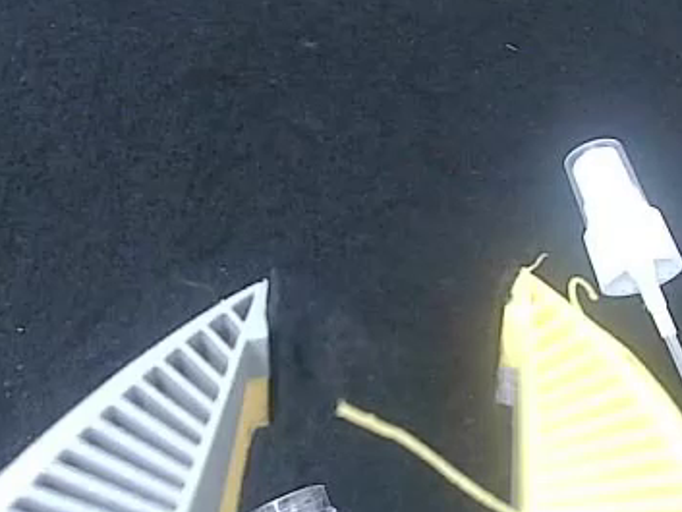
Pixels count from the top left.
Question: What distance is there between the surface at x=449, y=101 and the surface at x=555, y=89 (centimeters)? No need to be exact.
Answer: 4 cm

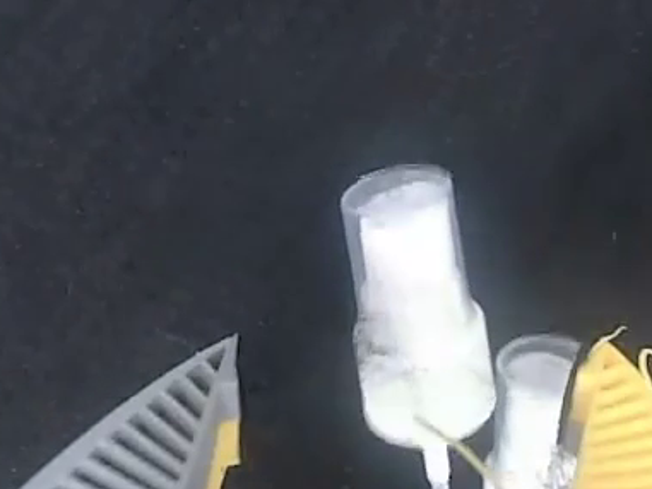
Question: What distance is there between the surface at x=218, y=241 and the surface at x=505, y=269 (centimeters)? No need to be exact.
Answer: 5 cm

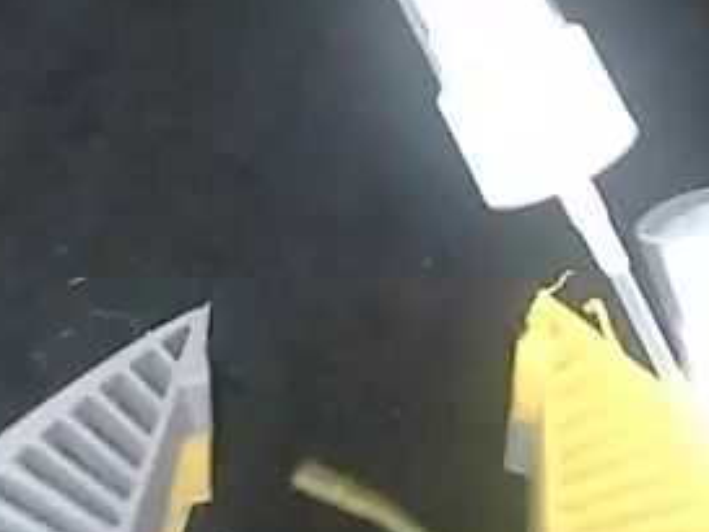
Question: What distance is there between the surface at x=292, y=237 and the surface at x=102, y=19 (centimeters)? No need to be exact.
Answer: 4 cm

